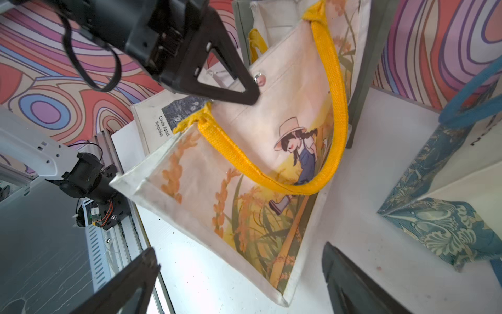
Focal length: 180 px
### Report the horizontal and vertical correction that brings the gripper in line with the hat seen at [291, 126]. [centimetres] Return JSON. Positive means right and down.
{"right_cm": 5.9, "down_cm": -2.2}

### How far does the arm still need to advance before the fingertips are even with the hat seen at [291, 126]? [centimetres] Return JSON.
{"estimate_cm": 15.0}

